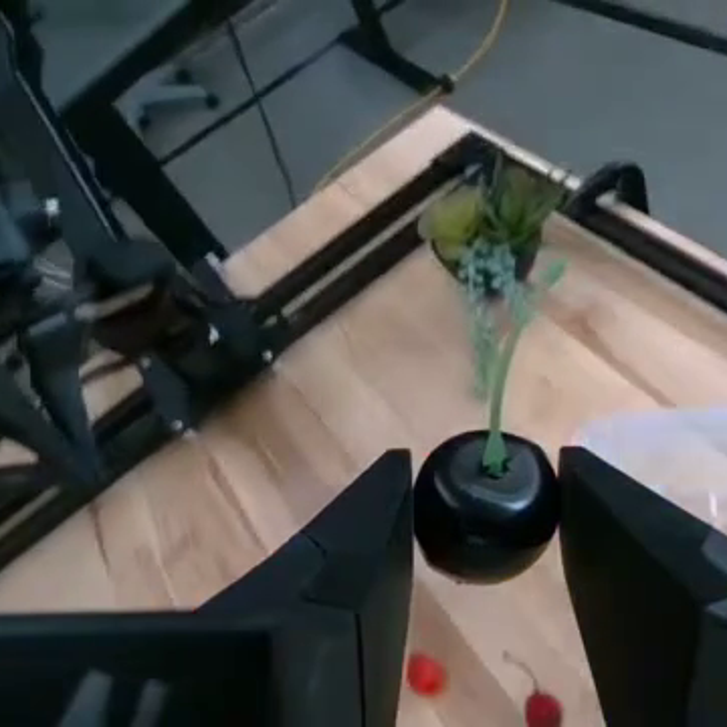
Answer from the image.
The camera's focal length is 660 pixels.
The hand-frame displacement from the fingertips to the dark berry seen at [483, 503] is 2mm to the left, 1mm down and 7mm back.
